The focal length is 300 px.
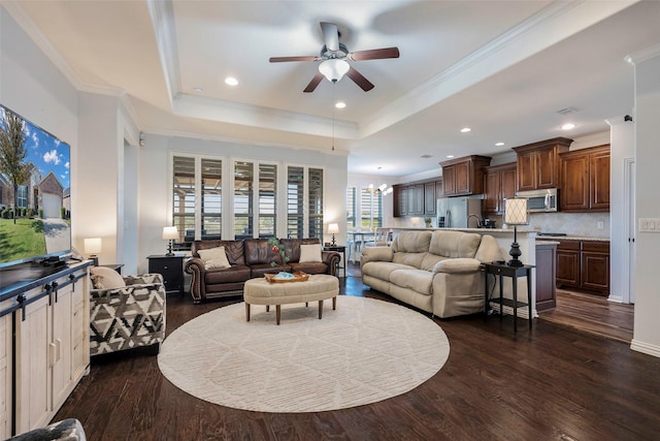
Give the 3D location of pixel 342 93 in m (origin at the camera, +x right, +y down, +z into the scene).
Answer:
(0.19, -1.82, 4.34)

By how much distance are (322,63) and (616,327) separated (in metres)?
4.42

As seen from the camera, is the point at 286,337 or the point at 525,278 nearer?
the point at 286,337

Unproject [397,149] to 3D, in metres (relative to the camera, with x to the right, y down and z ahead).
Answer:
(1.46, -1.54, 6.52)

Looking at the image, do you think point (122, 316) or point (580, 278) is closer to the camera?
point (122, 316)

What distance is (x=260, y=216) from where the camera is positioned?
610 centimetres

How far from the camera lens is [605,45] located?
2697mm

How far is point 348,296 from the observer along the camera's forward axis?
484 cm

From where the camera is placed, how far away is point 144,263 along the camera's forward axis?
5223 millimetres

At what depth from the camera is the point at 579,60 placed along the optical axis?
2.93 metres

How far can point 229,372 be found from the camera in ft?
7.90

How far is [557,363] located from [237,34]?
4.24 meters

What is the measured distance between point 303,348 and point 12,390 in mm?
1932

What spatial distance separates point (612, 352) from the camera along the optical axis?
9.20 feet

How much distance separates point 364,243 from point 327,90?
224 inches

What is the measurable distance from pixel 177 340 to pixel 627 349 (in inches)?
172

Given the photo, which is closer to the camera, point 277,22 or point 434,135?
point 277,22

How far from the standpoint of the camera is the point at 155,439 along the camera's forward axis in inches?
66.6

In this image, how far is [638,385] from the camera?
2242 mm

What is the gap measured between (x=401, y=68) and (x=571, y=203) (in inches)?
170

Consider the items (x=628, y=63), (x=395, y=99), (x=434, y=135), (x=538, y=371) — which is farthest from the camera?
(x=434, y=135)

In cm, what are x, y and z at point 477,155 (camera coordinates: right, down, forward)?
(345, -152, 705)

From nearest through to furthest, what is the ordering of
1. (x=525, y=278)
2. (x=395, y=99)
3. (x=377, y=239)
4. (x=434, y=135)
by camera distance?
1. (x=525, y=278)
2. (x=395, y=99)
3. (x=434, y=135)
4. (x=377, y=239)
